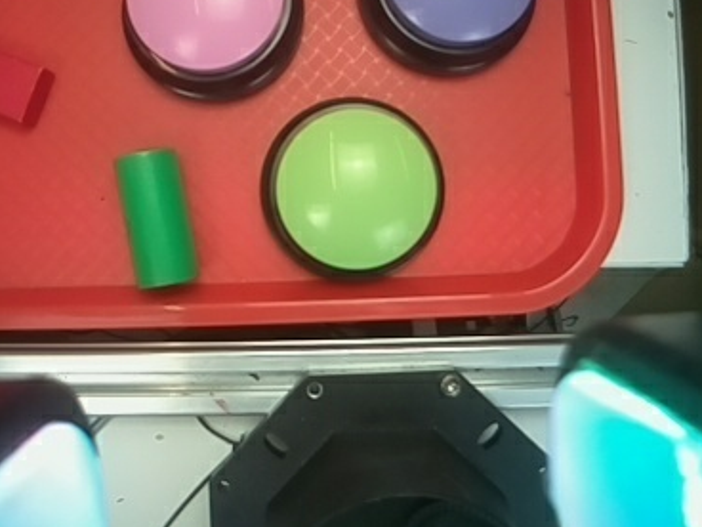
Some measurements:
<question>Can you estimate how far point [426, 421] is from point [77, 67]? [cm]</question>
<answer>about 23.4 centimetres</answer>
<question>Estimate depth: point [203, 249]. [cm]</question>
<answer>about 30.2 centimetres</answer>
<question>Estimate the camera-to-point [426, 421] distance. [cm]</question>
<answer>about 28.4 centimetres</answer>
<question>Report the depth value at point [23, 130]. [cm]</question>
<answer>about 29.3 centimetres</answer>
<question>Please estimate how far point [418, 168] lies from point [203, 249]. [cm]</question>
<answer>about 10.9 centimetres</answer>
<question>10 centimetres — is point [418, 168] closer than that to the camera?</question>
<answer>no</answer>
